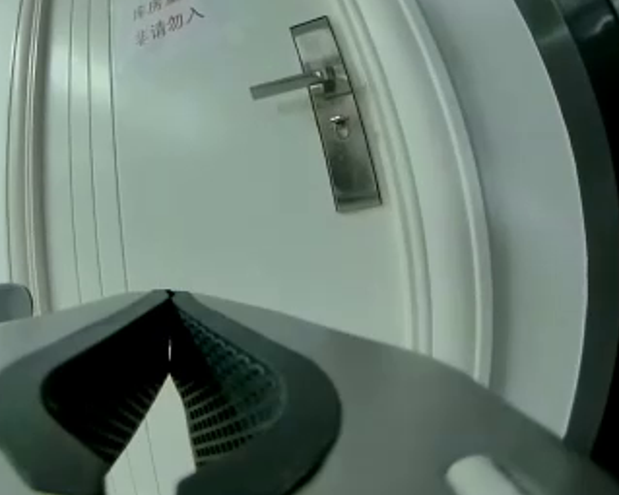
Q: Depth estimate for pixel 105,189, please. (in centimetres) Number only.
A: 54.0
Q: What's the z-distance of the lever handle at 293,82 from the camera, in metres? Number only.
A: 0.408
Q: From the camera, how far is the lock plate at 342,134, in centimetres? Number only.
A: 46.8
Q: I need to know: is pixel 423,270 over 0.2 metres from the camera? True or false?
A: True
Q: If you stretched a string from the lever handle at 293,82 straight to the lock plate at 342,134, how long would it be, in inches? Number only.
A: 4.5
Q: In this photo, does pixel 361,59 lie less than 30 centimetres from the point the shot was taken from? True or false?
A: False
